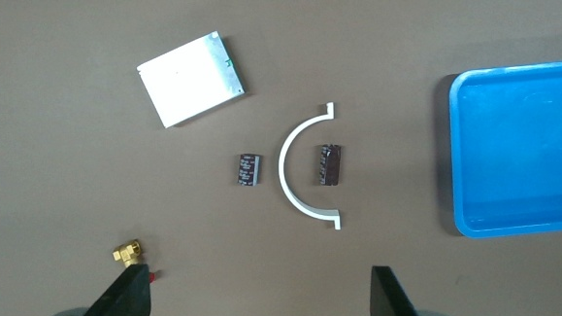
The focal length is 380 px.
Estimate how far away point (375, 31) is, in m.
0.585
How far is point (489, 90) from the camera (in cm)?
59.5
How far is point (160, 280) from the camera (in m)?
0.625
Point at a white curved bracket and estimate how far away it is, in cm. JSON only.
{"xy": [329, 215], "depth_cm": 59.5}
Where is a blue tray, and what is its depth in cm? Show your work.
Pixel: (520, 120)
Opposite edges: (519, 68), (525, 233)
Apparent span = √((525 - 519)² + (233 - 68)²) = 165 px
Real span ≈ 25.8 cm
Depth = focal length × real span / apparent span = 380 × 25.8 / 165 = 59.4 cm
